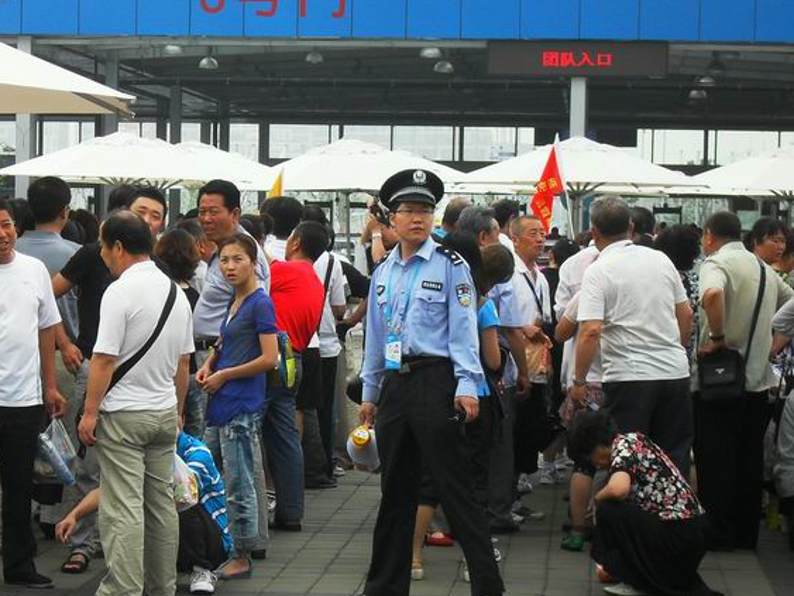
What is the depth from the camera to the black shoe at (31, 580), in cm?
1304.9
